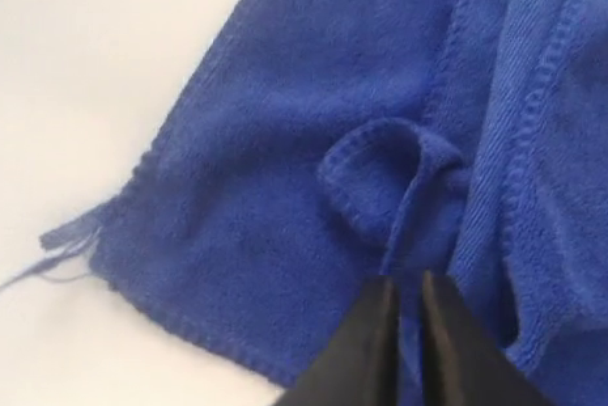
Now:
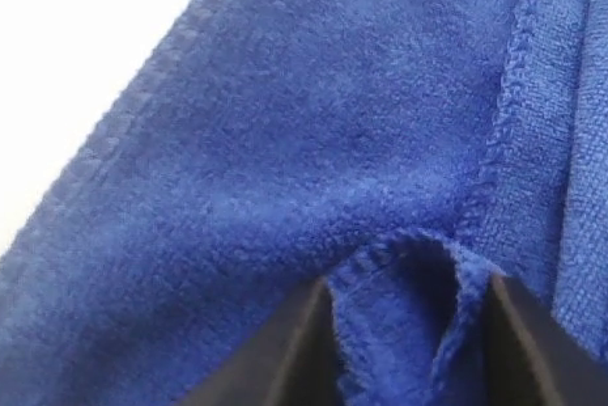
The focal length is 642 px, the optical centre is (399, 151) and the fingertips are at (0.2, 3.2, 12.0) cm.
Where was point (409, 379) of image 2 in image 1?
[386, 206]
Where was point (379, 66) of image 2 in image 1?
[371, 10]
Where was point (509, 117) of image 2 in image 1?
[455, 39]
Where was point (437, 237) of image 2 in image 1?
[407, 123]
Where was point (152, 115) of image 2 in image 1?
[235, 47]
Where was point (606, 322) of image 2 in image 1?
[505, 164]
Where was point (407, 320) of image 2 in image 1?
[386, 173]
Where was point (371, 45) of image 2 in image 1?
out of view
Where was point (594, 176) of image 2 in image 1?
[503, 74]
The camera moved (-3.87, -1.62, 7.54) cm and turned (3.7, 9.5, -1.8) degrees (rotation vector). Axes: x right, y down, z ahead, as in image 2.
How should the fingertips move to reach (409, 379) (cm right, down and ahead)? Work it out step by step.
Match in image 1: (386, 206)
Lens distortion: small
With the camera's turn undone = (386, 206) rotated by (-3.7, -9.5, 1.8) degrees = (275, 247)
Disparity in x = 275 - 409 = -134 px
Pixels from centre = 275 - 399 = -124 px
Depth = (focal length * move right - pixels from centre * move ahead) / disparity = (642 * (-3.87) - (-124) * 7.54) / (-134) = (-2484.54 - (-934.96)) / (-134) = -1549.58 / (-134) = 11.6 cm
Right of the camera = (x - centre x) * depth / focal length = (409 - 399) * 11.6 / 642 = 0.2 cm
Down from the camera = (y - centre y) * depth / focal length = (379 - 151) * 11.6 / 642 = 4.1 cm
From the fingertips = (right, down, depth) - fingertips = (0.2, 4.1, 11.6) - (0.2, 3.2, 12.0) = (0.0, 0.9, -0.4) cm
Between the fingers? yes
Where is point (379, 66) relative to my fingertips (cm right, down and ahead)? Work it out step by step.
Match in image 1: (371, 10)
Lens distortion: small
With the camera's turn undone = (371, 10) rotated by (-3.7, -9.5, 1.8) degrees = (267, 48)
Disparity in x = 267 - 379 = -112 px
Pixels from centre = 267 - 399 = -132 px
Depth = (focal length * move right - pixels from centre * move ahead) / disparity = (642 * (-3.87) - (-132) * 7.54) / (-112) = (-2484.54 - (-995.28)) / (-112) = -1489.26 / (-112) = 13.3 cm
Right of the camera = (x - centre x) * depth / focal length = (379 - 399) * 13.3 / 642 = -0.4 cm
Down from the camera = (y - centre y) * depth / focal length = (66 - 151) * 13.3 / 642 = -1.8 cm
From the fingertips = (right, down, depth) - fingertips = (-0.4, -1.8, 13.3) - (0.2, 3.2, 12.0) = (-0.6, -5.0, 1.3) cm
Between the fingers? no
